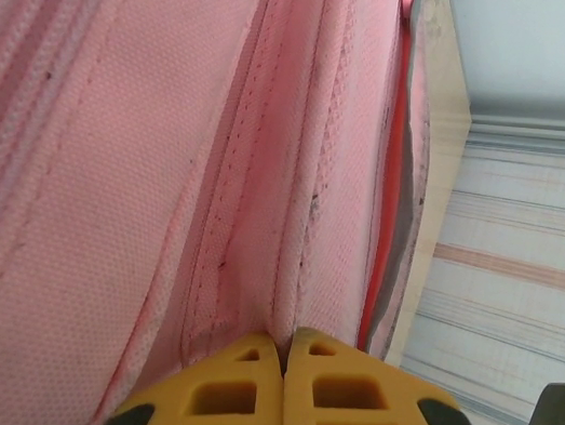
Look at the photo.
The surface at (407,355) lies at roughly 28 inches from the camera.
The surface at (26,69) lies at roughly 3 inches from the camera.
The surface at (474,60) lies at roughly 28 inches from the camera.
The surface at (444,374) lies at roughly 27 inches from the camera.
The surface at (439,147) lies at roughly 24 inches from the camera.
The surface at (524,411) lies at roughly 24 inches from the camera.
